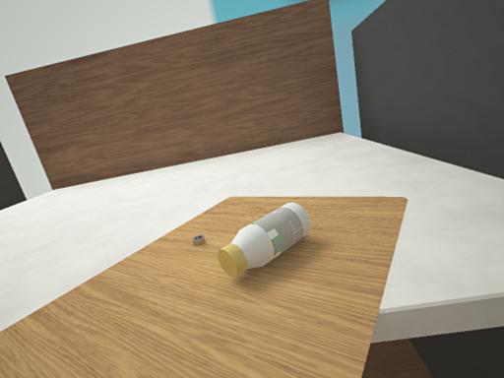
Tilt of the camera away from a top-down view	75°
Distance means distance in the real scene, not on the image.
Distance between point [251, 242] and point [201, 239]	0.122 m
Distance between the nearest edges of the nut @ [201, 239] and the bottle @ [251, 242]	0.084 m
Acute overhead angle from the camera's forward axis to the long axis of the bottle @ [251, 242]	50°
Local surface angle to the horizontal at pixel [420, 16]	90°
